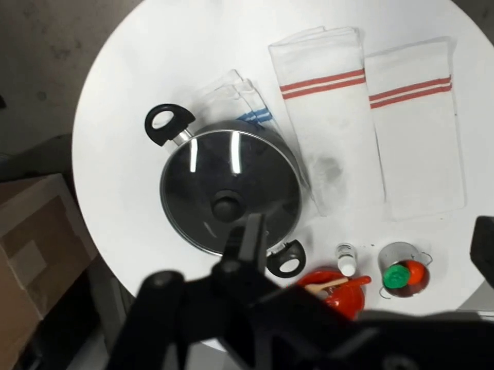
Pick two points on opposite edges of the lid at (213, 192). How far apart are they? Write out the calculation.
Real size ≈ 24.7 cm
Edges: (162, 201), (297, 179)
Apparent size = sqrt((297 - 162)^2 + (201 - 179)^2) = 137 px
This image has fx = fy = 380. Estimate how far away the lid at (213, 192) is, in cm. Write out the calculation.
Distance = focal length * real size / apparent size = 380 * 24.7 / 137 = 68.5 cm
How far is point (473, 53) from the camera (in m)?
0.639
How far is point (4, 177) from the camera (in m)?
1.110
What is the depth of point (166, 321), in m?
0.091
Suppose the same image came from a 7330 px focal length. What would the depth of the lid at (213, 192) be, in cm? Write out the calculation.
Distance = focal length * real size / apparent size = 7330 * 24.7 / 137 = 1321.5 cm
